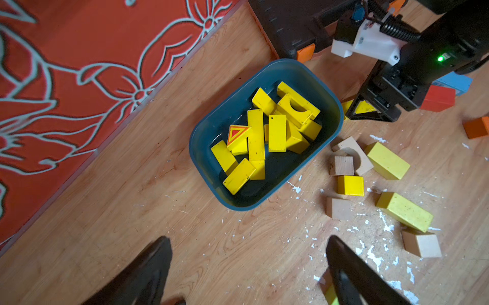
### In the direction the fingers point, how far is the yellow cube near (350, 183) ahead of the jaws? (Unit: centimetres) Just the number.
16.3

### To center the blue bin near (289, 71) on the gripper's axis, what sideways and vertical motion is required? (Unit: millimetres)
right 79, up 63

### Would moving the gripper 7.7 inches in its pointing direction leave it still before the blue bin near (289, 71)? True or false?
true

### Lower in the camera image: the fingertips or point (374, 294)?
point (374, 294)

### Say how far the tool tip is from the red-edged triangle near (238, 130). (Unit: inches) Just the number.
8.3

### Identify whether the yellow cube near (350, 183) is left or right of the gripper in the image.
right

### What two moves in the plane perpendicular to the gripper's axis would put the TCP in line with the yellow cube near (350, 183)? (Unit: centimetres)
right 17.0, down 8.8

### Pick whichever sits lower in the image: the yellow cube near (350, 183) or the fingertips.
the fingertips

